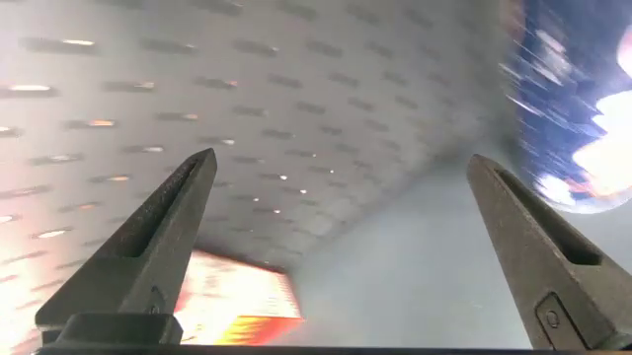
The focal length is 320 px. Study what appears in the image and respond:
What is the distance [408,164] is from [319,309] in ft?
0.474

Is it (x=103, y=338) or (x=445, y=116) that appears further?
(x=445, y=116)

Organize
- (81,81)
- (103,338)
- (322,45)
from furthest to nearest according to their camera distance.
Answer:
1. (322,45)
2. (81,81)
3. (103,338)

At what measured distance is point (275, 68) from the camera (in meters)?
0.157

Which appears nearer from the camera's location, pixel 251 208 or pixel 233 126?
pixel 233 126

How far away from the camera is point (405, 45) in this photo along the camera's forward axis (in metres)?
0.180

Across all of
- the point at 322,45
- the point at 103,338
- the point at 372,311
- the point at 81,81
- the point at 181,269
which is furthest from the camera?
the point at 372,311

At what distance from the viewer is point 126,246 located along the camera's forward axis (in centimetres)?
8.1

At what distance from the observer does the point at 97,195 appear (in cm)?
17.0

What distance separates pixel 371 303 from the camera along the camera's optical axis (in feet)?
0.849

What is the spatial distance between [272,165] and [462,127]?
0.157 meters

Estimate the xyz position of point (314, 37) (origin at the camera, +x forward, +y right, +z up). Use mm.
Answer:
(154, -1, 69)

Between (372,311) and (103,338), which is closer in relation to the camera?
(103,338)

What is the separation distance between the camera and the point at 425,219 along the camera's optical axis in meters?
0.265

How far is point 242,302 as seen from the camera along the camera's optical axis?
23.8 cm

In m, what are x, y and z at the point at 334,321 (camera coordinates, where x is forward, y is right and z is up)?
(0.267, 0.015, -0.117)

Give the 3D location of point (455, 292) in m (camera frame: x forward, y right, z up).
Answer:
(0.234, 0.102, -0.081)

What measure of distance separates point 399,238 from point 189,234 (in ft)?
0.661

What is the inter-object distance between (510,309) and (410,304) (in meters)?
0.066

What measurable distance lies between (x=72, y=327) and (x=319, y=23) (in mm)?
143

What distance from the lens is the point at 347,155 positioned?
0.229 m

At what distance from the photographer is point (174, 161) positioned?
6.83 inches

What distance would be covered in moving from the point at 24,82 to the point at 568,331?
185 mm
